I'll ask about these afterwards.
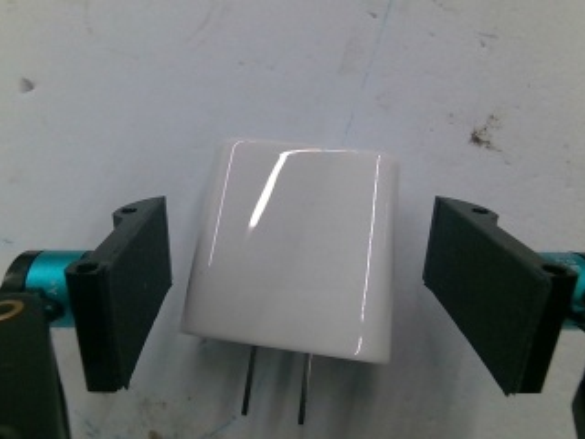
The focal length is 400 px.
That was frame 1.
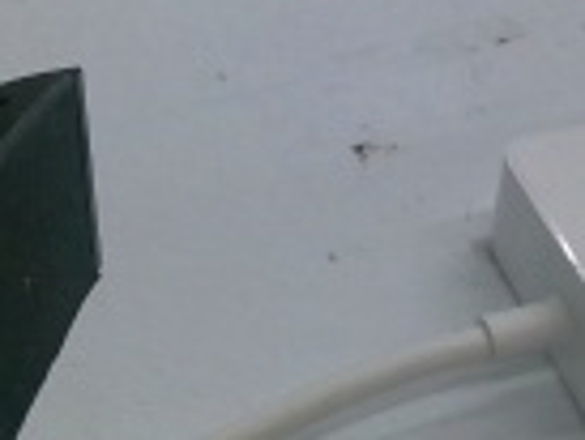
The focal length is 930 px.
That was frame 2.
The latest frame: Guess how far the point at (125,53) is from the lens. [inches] Around 12.2 inches
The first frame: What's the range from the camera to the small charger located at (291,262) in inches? Around 3.6 inches
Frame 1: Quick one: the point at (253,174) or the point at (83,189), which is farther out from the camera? The point at (83,189)
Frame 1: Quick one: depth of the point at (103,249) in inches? Around 2.8 inches
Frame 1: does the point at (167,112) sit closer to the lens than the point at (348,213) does No
